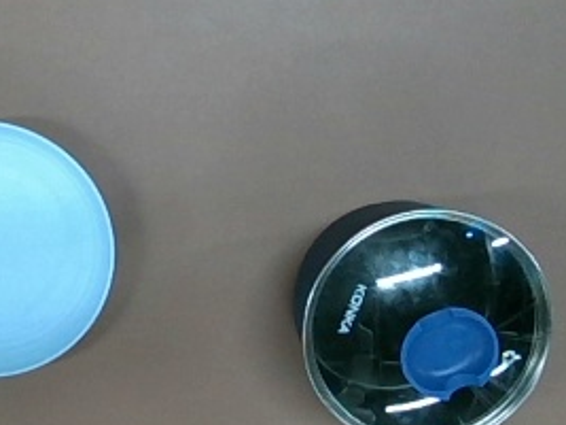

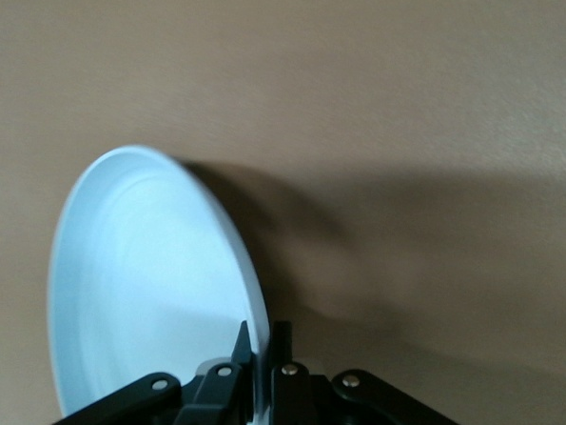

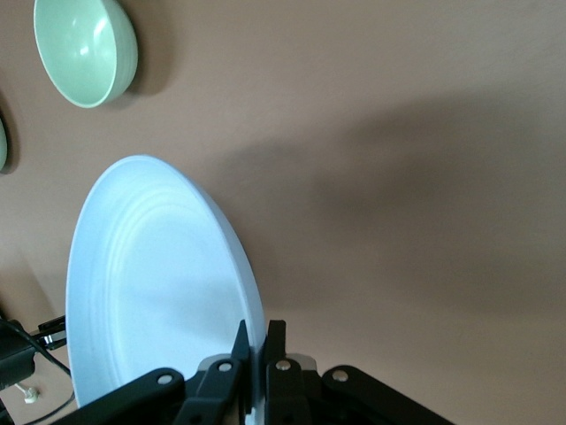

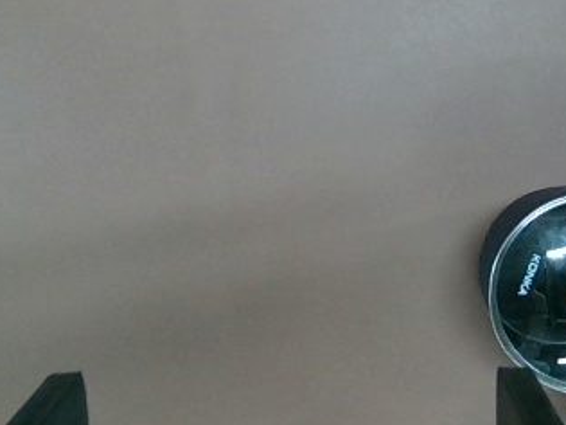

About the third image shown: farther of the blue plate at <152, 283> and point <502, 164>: point <502, 164>
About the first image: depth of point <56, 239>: 0.62 metres
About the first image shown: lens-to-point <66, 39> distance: 0.60 metres
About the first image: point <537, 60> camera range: 0.65 metres
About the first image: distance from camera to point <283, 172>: 0.64 metres
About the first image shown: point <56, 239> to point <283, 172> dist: 0.18 metres
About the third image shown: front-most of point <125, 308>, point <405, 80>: point <125, 308>
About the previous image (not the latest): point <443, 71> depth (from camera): 0.27 metres
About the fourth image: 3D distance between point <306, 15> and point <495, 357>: 0.37 metres
